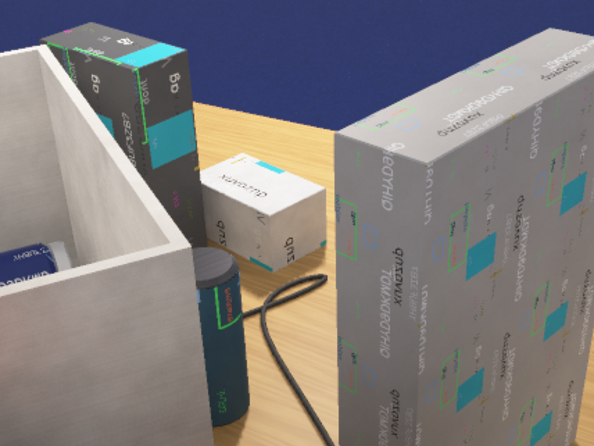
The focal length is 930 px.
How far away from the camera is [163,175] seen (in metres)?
0.856

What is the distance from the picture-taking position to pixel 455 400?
1.703 ft

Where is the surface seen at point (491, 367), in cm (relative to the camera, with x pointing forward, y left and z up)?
(53.8, -11.1, -8.3)

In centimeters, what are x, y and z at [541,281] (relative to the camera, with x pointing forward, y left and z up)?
(54.8, -14.1, -3.4)

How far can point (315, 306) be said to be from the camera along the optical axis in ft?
2.755

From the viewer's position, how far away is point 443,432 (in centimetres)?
52.1

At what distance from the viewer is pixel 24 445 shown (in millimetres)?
519

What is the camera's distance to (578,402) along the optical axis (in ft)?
2.158

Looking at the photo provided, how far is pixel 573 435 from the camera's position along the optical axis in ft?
2.214

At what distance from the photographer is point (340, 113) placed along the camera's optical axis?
290.7 cm

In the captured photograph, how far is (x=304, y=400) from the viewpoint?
2.358 ft
